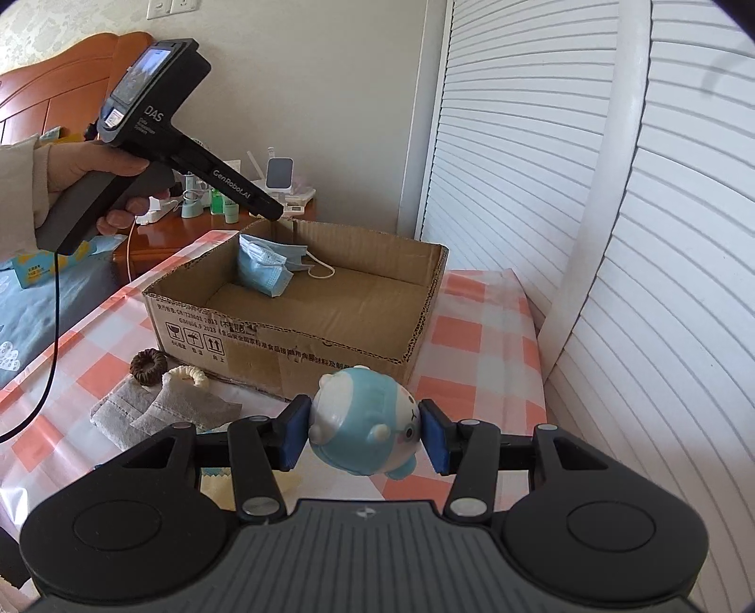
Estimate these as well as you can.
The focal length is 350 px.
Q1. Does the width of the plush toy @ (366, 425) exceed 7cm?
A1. No.

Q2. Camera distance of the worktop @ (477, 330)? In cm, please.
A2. Approximately 41cm.

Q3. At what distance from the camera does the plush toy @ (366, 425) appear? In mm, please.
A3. Approximately 114mm.

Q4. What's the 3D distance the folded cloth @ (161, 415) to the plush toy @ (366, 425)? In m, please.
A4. Approximately 0.21m.

